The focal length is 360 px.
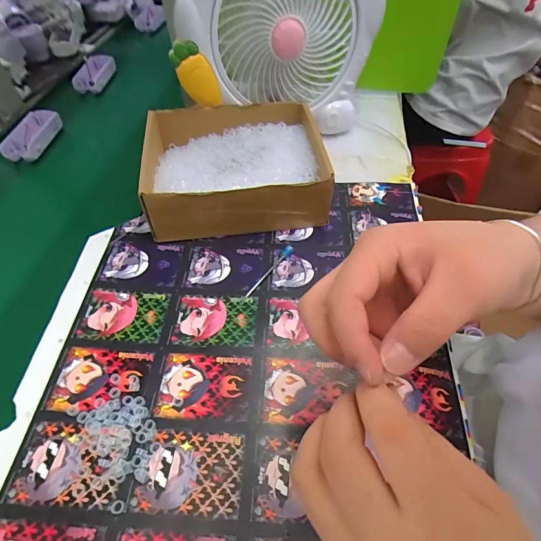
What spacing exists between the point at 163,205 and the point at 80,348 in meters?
0.160

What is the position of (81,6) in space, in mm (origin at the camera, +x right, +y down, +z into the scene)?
(-406, -565, 774)

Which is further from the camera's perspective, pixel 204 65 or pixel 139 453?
pixel 204 65

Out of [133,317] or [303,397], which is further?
[133,317]

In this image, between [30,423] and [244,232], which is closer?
[30,423]

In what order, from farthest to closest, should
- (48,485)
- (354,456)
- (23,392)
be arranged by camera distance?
(23,392)
(48,485)
(354,456)

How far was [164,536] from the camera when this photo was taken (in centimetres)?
25.5

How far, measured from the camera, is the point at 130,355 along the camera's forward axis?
33.8 centimetres

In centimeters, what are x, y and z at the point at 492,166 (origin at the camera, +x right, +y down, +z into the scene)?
(73.2, -34.1, 118.9)

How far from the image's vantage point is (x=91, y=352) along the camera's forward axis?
13.33 inches

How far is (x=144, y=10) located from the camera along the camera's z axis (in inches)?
33.52

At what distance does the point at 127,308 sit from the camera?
0.368m

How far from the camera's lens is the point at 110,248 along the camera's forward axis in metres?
0.410

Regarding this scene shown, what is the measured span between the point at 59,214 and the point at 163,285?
0.420 m

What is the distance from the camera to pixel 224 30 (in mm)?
433

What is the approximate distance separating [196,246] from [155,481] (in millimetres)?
237

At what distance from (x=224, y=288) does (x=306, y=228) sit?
0.127 m

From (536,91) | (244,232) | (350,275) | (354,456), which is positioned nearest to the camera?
(354,456)

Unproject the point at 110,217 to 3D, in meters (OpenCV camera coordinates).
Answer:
(-0.321, -0.107, 0.726)

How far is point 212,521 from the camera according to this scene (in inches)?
10.24

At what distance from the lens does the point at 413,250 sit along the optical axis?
7.15 inches

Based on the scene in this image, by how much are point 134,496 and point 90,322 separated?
165mm

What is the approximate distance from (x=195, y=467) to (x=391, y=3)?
0.699 meters
